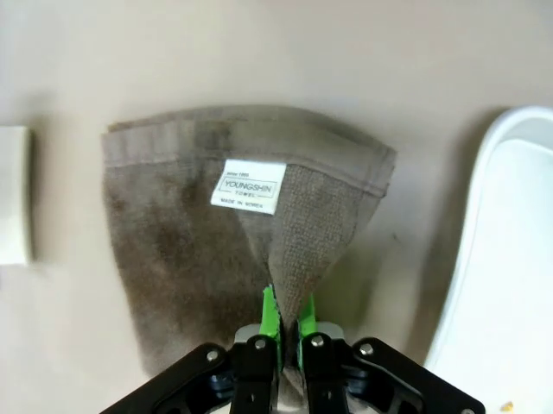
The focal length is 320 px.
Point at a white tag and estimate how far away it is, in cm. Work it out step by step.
Location: (249, 185)
Edges: (243, 210), (252, 162)
Size in the image = √((252 - 243)² + (210 - 162)²) = 49 px
Real size ≈ 2.3 cm
Depth = focal length · real size / size in the image = 320 · 2.3 / 49 = 15.0 cm
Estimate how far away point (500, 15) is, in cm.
13.1
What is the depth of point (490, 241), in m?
0.152
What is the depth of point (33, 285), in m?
0.211
